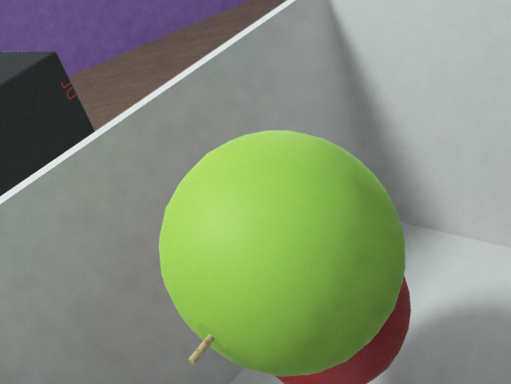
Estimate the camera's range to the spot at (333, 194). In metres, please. Seen from the camera, the spot at (333, 194) lies at a depth of 0.211 m.
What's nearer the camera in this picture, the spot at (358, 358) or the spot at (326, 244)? Looking at the spot at (358, 358) and the spot at (326, 244), what sits nearer the lens is the spot at (326, 244).
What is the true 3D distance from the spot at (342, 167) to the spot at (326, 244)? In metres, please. The actual distance between the spot at (342, 167) and the spot at (326, 244) is close to 0.028 m.
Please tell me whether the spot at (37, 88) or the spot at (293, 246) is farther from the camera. In terms of distance to the camera, between the spot at (37, 88) and the spot at (293, 246) the larger belongs to the spot at (37, 88).
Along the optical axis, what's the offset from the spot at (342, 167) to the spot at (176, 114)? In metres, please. From the camera, the spot at (176, 114) is more distant than the spot at (342, 167) by 0.125 m.
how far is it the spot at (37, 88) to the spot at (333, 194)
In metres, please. The Euclidean distance from the spot at (37, 88) to the spot at (333, 194) measures 0.196 m.
